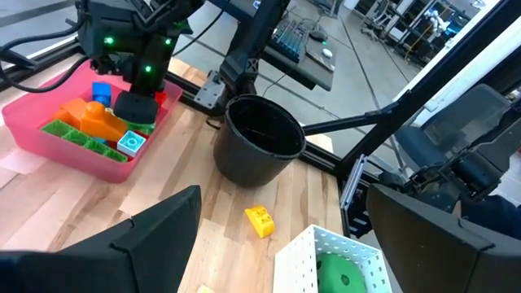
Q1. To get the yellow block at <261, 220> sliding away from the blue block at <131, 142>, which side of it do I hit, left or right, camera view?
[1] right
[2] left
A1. [2] left

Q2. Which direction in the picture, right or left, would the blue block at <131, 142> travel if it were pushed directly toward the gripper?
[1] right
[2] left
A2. [1] right

